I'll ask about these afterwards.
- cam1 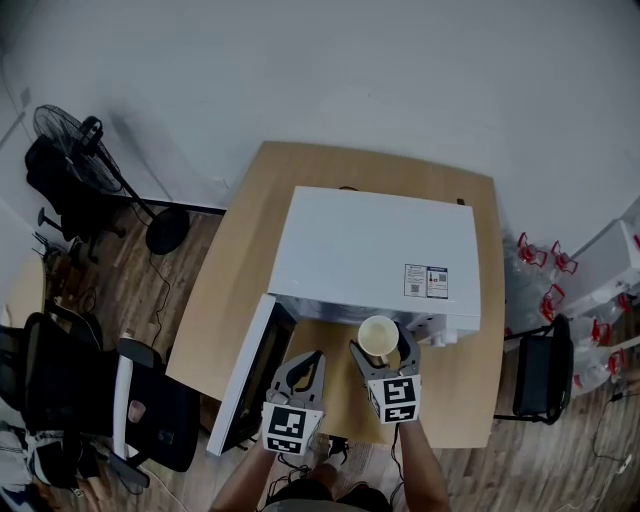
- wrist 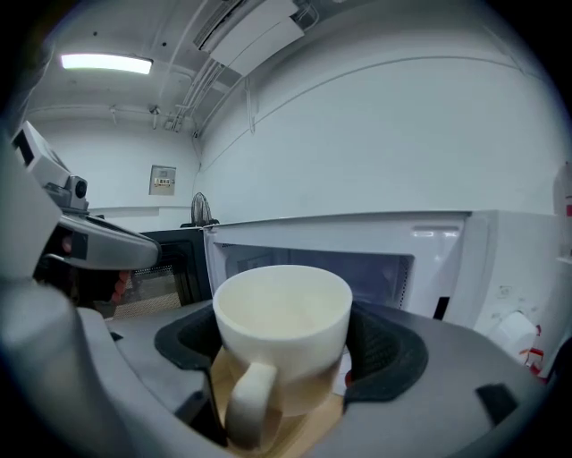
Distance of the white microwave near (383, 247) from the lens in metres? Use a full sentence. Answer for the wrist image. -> The estimated depth of the white microwave near (383, 247) from the camera is 0.085 m.
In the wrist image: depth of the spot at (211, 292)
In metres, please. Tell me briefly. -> The spot at (211, 292) is at a depth of 0.232 m.
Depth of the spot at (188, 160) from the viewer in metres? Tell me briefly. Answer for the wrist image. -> The spot at (188, 160) is at a depth of 2.033 m.
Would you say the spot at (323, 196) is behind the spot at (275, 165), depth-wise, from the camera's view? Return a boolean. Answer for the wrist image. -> False
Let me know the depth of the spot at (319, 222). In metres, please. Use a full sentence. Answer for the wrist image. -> The spot at (319, 222) lies at roughly 0.109 m from the camera.
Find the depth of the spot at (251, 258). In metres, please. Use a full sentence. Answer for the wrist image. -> The distance between the lens and the spot at (251, 258) is 0.338 m.
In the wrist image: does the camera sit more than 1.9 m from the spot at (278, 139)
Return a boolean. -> False
